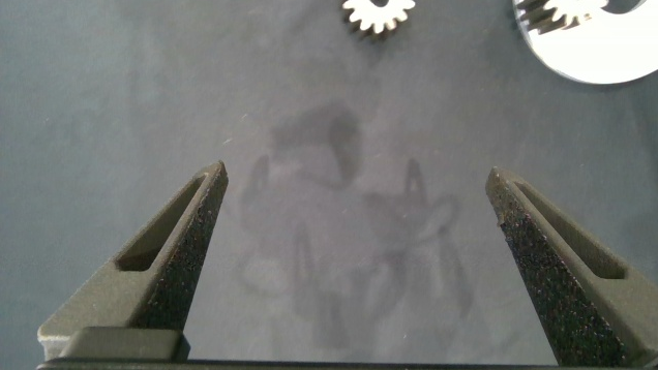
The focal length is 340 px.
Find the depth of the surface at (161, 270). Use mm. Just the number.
76
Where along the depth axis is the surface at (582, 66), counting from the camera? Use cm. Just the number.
22.6
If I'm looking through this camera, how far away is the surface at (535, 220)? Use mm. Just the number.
94
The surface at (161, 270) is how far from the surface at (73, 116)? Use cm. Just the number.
20.7
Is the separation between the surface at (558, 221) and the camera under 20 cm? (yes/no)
yes
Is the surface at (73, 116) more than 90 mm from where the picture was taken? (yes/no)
yes
